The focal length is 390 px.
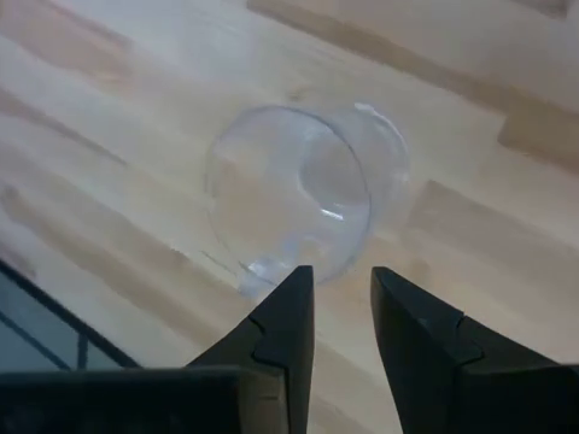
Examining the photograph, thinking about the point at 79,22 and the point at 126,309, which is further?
the point at 126,309

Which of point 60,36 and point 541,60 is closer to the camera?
point 541,60

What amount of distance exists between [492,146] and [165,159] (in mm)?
213

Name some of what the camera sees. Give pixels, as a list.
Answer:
- clear glass cup (292, 200)

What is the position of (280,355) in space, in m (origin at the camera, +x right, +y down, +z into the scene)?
(-0.001, 0.021, 0.061)

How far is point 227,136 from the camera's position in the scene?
0.256 metres

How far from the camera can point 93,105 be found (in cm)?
30.6

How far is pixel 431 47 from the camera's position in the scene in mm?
186

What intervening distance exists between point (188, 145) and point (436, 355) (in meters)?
0.238

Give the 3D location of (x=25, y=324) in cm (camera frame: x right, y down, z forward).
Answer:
(-29.3, 12.1, 45.5)

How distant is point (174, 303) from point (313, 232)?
0.148 metres

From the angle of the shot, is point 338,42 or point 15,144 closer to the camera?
point 338,42

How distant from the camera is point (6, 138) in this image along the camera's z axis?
0.371 metres

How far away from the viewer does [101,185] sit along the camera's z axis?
327mm

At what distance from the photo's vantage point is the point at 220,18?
235 millimetres

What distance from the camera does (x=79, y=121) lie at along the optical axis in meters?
0.319

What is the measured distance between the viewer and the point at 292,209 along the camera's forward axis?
9.79 inches

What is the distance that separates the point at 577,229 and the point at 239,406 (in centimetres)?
20.0
